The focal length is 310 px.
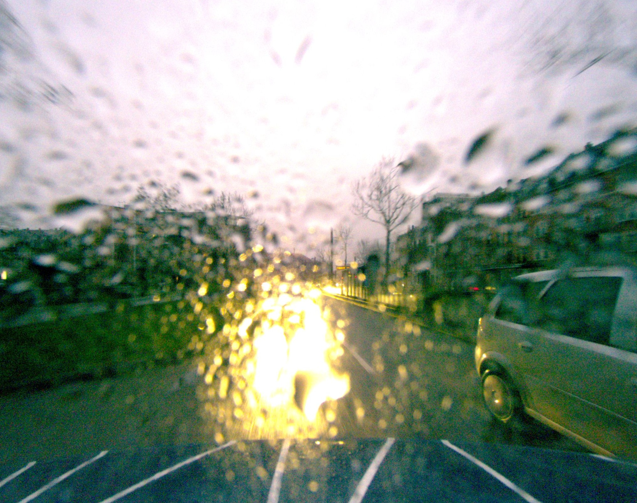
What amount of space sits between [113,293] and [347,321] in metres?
17.5

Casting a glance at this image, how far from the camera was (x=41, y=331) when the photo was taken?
773 centimetres

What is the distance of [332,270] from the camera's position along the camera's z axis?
38.8 m

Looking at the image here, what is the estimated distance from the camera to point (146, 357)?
18.7 ft

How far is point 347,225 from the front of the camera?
3201 centimetres

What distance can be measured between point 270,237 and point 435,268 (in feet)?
209

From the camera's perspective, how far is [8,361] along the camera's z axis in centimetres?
475

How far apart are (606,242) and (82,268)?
5593 centimetres

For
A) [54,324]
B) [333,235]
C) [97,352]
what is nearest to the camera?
[97,352]

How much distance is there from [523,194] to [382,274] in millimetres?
44059

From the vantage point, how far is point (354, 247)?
33564 millimetres

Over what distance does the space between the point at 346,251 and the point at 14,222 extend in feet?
87.7

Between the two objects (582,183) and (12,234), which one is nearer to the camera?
(12,234)

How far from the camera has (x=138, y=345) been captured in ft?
21.4

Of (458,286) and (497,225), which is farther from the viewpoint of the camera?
(497,225)

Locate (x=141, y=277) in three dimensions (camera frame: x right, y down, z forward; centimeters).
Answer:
(-2217, 320, 3611)

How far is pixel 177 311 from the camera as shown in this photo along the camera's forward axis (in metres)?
13.6

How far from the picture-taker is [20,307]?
41.8 ft

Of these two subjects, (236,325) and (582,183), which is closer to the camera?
(236,325)

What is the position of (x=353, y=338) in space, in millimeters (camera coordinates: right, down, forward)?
(995, 2549, 8810)

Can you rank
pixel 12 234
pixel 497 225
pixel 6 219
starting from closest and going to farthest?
1. pixel 6 219
2. pixel 12 234
3. pixel 497 225

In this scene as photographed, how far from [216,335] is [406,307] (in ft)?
27.7

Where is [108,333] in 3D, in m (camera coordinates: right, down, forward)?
(-6.05, 2.33, 8.07)
